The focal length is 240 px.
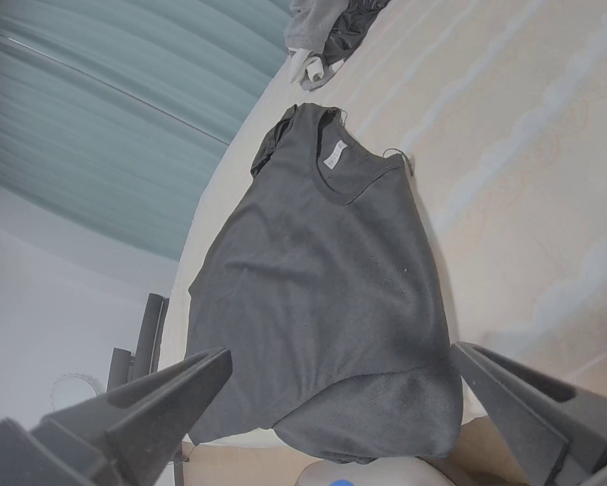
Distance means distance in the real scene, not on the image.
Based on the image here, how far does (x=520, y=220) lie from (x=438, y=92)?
13.4 cm

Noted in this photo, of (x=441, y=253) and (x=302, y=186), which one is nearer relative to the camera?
(x=441, y=253)

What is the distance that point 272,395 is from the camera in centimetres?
21.1

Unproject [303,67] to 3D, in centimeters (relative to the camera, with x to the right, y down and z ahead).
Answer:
(-0.9, -31.9, 37.7)

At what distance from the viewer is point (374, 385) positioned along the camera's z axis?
128 millimetres

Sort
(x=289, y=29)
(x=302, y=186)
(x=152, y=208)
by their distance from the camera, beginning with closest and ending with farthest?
(x=302, y=186) < (x=289, y=29) < (x=152, y=208)

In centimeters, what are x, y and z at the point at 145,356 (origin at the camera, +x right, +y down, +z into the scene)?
(-150.8, 106.8, 197.5)

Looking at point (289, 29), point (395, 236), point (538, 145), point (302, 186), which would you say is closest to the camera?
point (538, 145)

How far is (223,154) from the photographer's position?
1836 millimetres

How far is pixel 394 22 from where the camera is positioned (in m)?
0.260

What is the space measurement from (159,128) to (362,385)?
6.858 feet

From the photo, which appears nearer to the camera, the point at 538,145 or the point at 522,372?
the point at 522,372

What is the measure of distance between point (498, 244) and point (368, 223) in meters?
0.093

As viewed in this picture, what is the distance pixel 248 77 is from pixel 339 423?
6.011ft

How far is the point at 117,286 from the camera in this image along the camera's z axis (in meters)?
2.195

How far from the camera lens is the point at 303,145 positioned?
339 mm

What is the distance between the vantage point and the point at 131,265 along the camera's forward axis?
237.7 cm

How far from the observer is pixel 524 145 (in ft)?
0.301

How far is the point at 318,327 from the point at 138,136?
2133 mm

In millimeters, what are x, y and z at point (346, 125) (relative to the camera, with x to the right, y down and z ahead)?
(49, -141, 266)

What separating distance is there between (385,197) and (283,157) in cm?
26.4

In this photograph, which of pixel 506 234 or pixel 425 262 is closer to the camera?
pixel 506 234

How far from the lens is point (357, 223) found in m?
0.185
